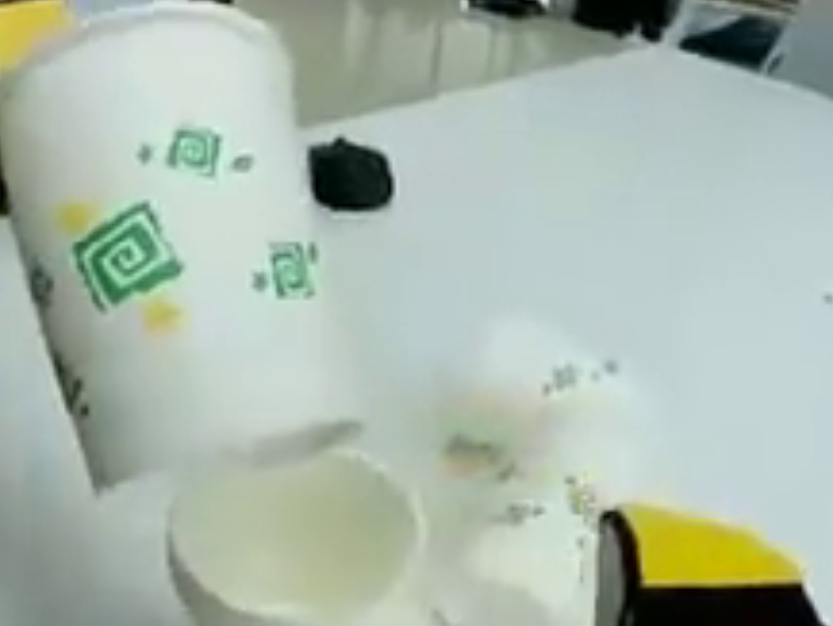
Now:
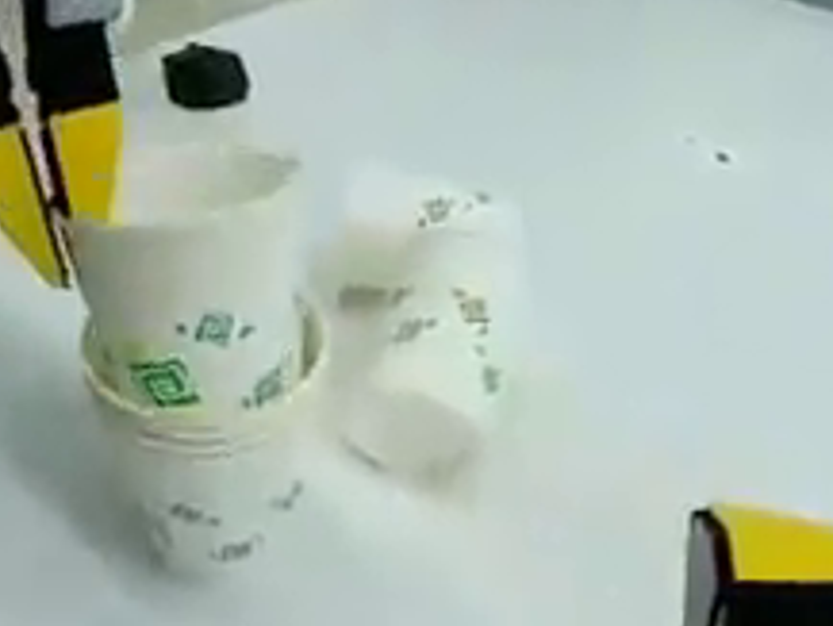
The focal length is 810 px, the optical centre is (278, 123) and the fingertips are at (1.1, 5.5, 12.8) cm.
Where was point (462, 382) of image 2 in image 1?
[558, 576]
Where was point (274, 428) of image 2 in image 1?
[360, 578]
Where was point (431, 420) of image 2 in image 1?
[522, 610]
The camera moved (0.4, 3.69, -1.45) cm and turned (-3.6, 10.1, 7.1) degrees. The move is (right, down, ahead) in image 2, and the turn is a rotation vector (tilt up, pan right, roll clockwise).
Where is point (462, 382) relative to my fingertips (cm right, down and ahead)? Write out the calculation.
Same point in image 1: (558, 576)
Lens distortion: too large to triangulate
Depth: about 27.5 cm
Right of the camera: about 6.6 cm
Down from the camera: about 9.3 cm
Offset = (right, down, depth) - fingertips = (6.6, 9.3, 27.5) - (1.1, 5.5, 12.8) = (5.5, 3.8, 14.7) cm
Is that point where the fingertips would close? no
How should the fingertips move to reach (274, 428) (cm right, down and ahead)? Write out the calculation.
Same point in image 1: (360, 578)
Lens distortion: too large to triangulate
Depth: about 21.6 cm
Right of the camera: about -0.1 cm
Down from the camera: about 8.5 cm
Offset = (right, down, depth) - fingertips = (-0.1, 8.5, 21.6) - (1.1, 5.5, 12.8) = (-1.2, 3.0, 8.8) cm
Is that point where the fingertips would close? no
